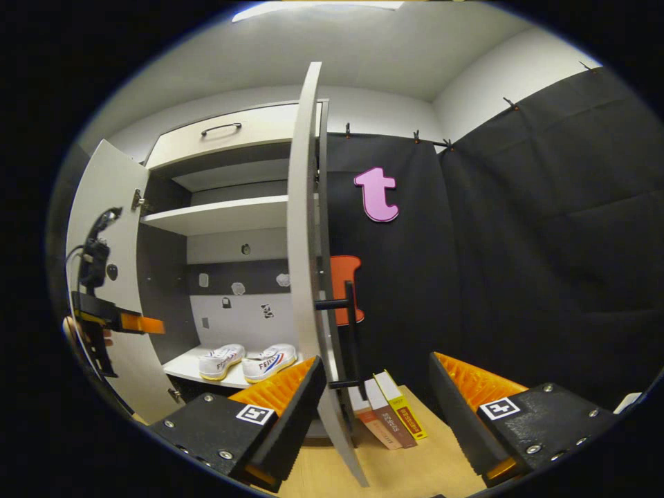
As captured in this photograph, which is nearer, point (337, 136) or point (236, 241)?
point (236, 241)

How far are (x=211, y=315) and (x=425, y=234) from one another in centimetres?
92.2

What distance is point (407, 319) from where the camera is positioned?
2.706ft

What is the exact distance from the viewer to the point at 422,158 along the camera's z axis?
38.35 inches

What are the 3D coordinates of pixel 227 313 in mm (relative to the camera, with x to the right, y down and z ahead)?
(-361, 237, 653)

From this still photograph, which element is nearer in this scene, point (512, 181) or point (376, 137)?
point (512, 181)

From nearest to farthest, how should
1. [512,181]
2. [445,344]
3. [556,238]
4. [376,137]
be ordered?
[556,238] < [512,181] < [445,344] < [376,137]

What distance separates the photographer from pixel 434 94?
161.8 cm

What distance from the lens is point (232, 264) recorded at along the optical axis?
0.679 metres

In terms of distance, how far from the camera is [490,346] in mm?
666

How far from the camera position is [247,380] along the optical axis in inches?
14.86

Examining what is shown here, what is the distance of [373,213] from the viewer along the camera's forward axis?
2.903 feet

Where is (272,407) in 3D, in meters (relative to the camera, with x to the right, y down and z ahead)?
(-0.036, 0.089, 0.082)

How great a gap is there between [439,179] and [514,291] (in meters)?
0.692

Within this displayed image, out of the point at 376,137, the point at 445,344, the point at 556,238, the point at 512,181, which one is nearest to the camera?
the point at 556,238

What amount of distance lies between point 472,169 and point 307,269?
3.488 ft

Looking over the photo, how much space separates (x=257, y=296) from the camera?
0.669m

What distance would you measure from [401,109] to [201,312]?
2.288 m

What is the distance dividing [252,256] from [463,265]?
864 mm

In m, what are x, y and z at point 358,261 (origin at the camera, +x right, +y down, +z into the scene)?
(0.105, 0.054, 0.864)

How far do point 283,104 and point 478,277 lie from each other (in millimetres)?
1041

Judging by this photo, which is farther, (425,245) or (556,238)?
(425,245)

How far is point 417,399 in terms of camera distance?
26.71 inches
